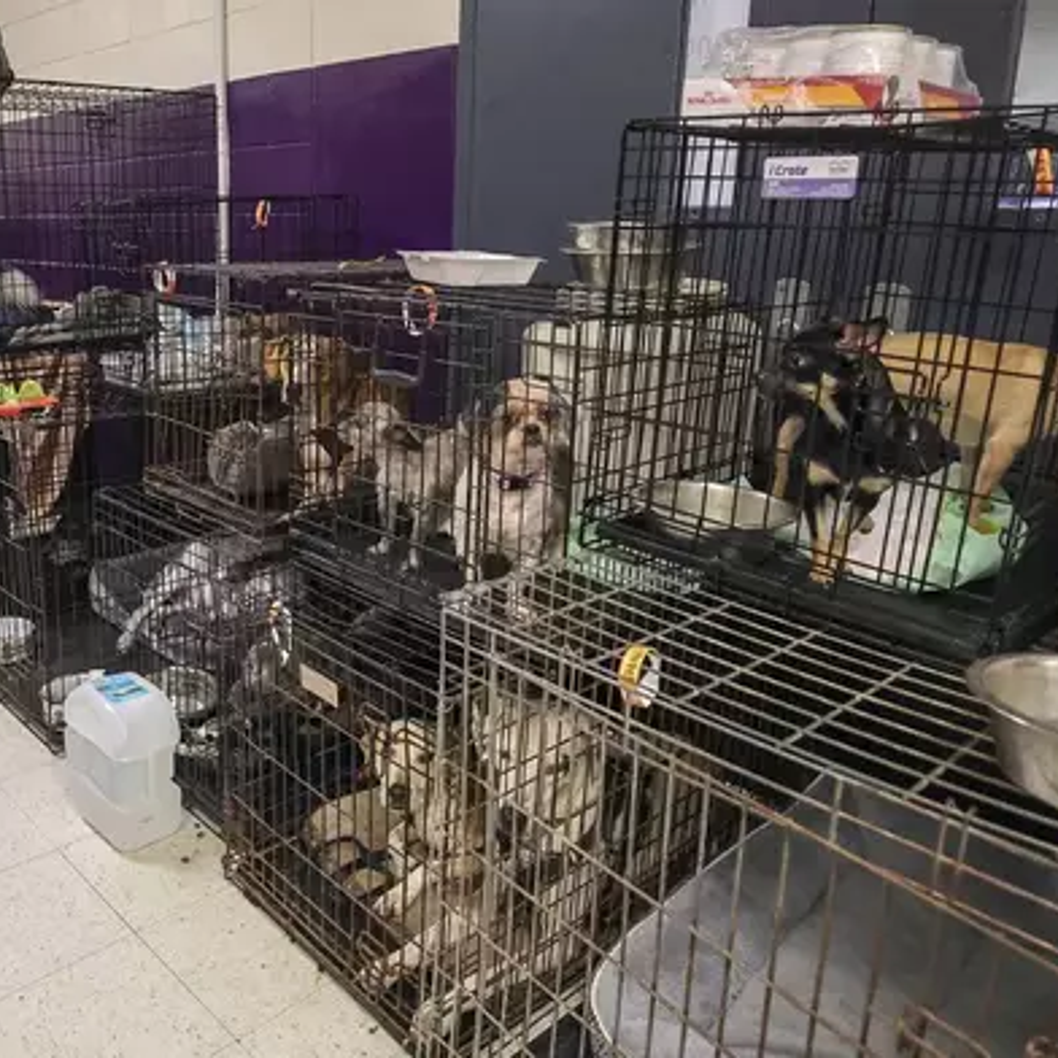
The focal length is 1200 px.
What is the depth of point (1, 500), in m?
2.56
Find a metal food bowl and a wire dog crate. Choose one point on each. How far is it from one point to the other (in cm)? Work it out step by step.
Metal food bowl: pixel (716, 508), depth ≈ 149.7 cm
Wire dog crate: pixel (870, 354), depth ≈ 133.7 cm
Offset across the image ≈ 21.3 cm
Depth offset = 149.7 − 133.7 = 16.0 cm
Straight-line distance = √(offset across the image² + depth offset²) = √(21.3² + 16.0²) = 26.6 cm
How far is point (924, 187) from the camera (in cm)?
164.1
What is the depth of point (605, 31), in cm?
199.3
